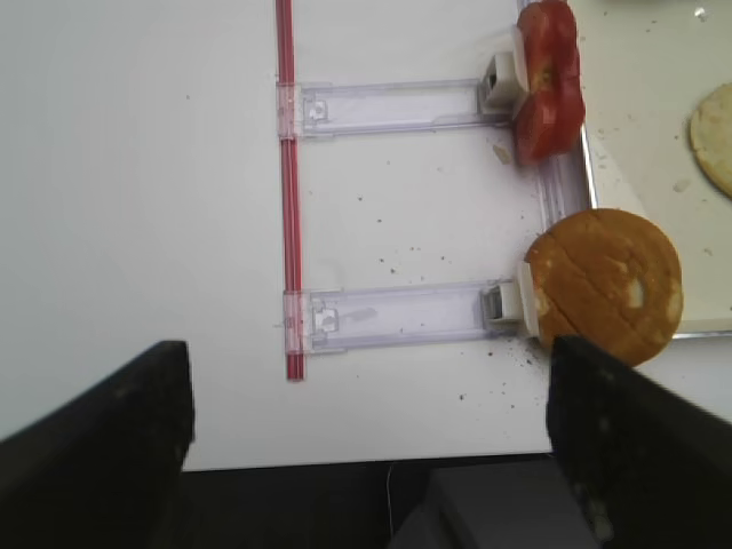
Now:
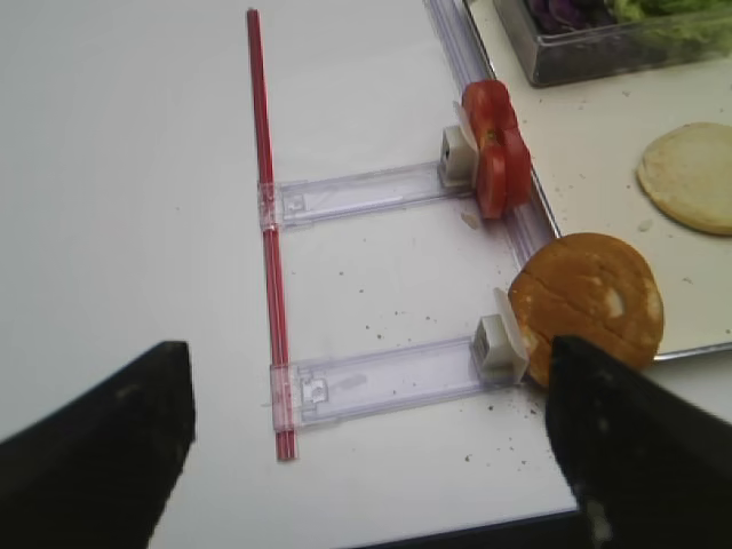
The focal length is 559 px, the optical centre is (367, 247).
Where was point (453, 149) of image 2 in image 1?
[501, 80]
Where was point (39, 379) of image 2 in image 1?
[53, 273]
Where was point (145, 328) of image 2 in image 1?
[158, 234]
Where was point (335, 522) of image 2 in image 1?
[336, 440]
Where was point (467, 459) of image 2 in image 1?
[461, 397]
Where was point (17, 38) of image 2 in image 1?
out of view
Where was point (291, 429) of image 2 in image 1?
[301, 353]
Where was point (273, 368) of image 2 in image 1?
[287, 294]
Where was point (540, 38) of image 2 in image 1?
out of view
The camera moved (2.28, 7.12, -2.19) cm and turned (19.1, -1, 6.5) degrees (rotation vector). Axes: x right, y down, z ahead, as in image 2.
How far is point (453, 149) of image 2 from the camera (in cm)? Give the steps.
Same point in image 1: (501, 80)
Lens distortion: small
Without the rotation = (501, 80) rotated by (-19.1, 1, -6.5) degrees = (496, 257)
Disparity in y = 257 − 149 = 108 px
Pixels from centre = 257 − 247 = 10 px
Depth = (focal length × move down − pixels from centre × move ahead) / disparity = (559 × 7.12 − 10 × (-2.19)) / 108 = (3980.08 − (-21.9)) / 108 = 4001.98 / 108 = 37.1 cm
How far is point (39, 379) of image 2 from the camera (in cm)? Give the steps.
Same point in image 1: (53, 273)
Lens distortion: small
Without the rotation = (53, 273) rotated by (-19.1, 1, -6.5) degrees = (56, 508)
Disparity in y = 508 − 379 = 129 px
Pixels from centre = 508 − 247 = 261 px
Depth = (focal length × move down − pixels from centre × move ahead) / disparity = (559 × 7.12 − 261 × (-2.19)) / 129 = (3980.08 − (-571.59)) / 129 = 4551.67 / 129 = 35.3 cm
